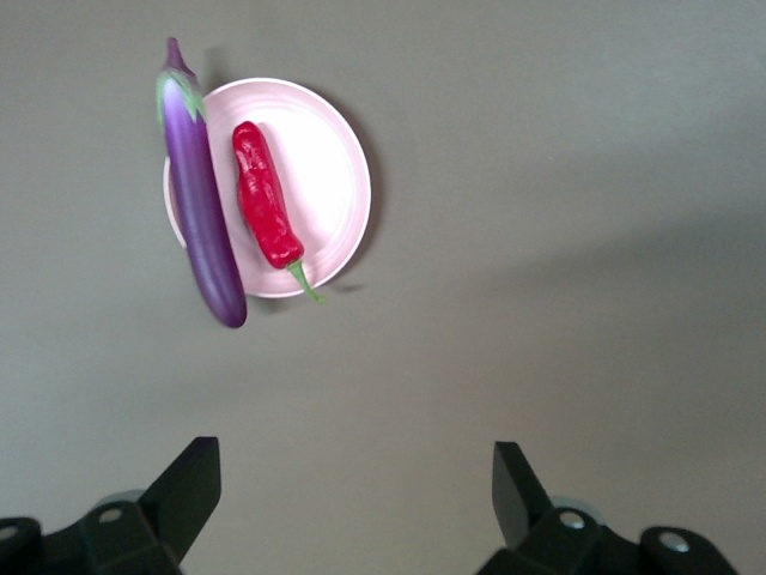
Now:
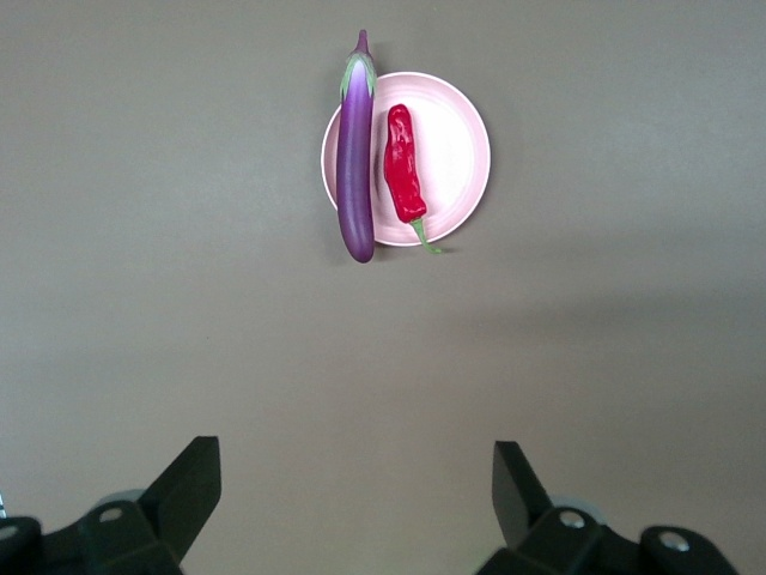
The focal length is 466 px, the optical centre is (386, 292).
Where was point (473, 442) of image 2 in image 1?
[427, 508]
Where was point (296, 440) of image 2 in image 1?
[226, 527]
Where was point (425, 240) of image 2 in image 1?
[309, 285]
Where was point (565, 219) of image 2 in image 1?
[486, 228]
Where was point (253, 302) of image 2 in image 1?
[141, 381]
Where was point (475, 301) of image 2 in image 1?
[395, 345]
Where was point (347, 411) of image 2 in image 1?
[275, 489]
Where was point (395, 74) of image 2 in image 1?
[232, 85]
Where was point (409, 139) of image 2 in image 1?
[264, 164]
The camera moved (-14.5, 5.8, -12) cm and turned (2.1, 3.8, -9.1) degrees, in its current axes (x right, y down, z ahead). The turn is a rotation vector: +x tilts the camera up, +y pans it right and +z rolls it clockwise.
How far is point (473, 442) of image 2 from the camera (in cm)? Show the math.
Match in image 1: (427, 508)
Lens distortion: small
Corrected for the turn = (427, 508) rotated by (-2.1, -3.8, 9.1) degrees = (360, 530)
Shift in x = 360 - 473 = -113 px
Pixels from centre = 360 - 386 = -26 px
Depth = (focal length × move right - pixels from centre × move ahead) / shift = (466 × (-14.5) - (-26) × (-12)) / (-113) = (-6757 - 312) / (-113) = -7069 / (-113) = 62.6 cm
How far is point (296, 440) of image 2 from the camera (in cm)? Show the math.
Match in image 1: (226, 527)
Lens distortion: small
Corrected for the turn = (226, 527) rotated by (-2.1, -3.8, 9.1) degrees = (149, 524)
Shift in x = 149 - 296 = -147 px
Pixels from centre = 149 - 386 = -237 px
Depth = (focal length × move right - pixels from centre × move ahead) / shift = (466 × (-14.5) - (-237) × (-12)) / (-147) = (-6757 - 2844) / (-147) = -9601 / (-147) = 65.3 cm
